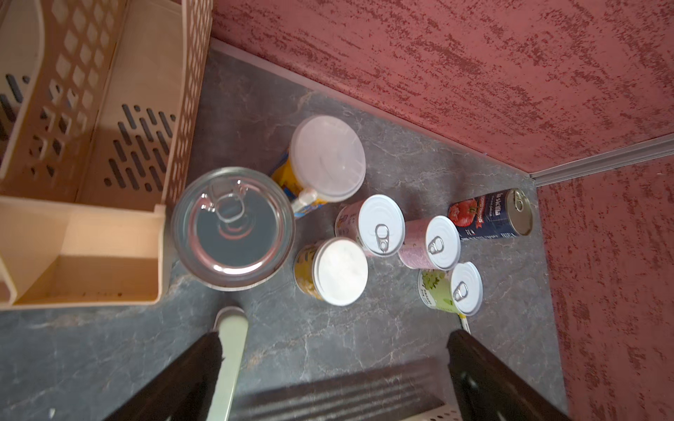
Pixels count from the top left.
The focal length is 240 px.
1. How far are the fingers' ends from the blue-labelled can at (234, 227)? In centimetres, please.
The fingertips are 11.8 cm from the blue-labelled can at (234, 227).
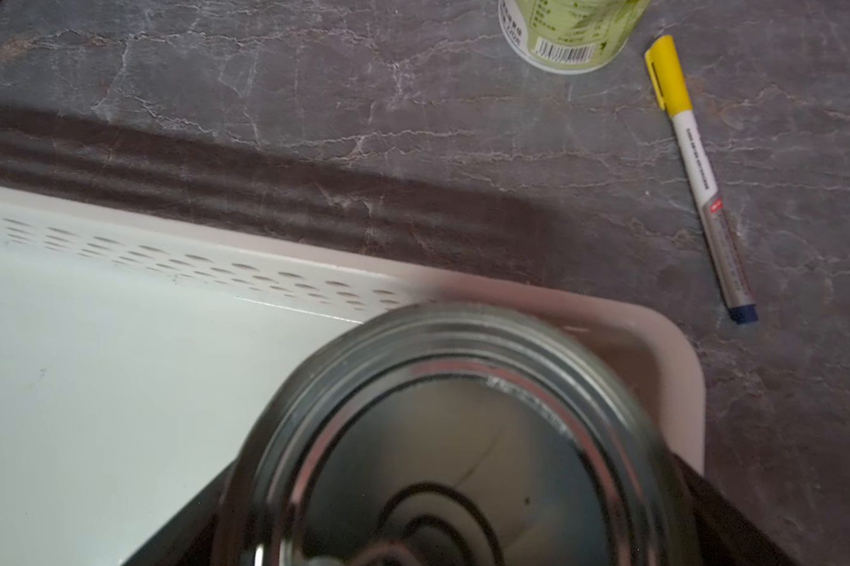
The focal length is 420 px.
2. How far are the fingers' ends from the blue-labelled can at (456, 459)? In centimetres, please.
The fingertips are 2.0 cm from the blue-labelled can at (456, 459).
